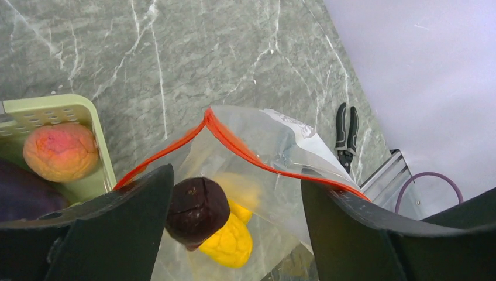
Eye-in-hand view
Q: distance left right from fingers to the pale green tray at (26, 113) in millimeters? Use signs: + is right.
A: -189
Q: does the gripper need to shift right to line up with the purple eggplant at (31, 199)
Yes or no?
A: No
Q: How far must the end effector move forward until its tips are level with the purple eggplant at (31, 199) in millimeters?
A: 22
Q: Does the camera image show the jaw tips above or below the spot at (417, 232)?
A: Above
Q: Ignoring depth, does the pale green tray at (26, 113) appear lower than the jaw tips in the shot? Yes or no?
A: No
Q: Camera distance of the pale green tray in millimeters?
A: 219
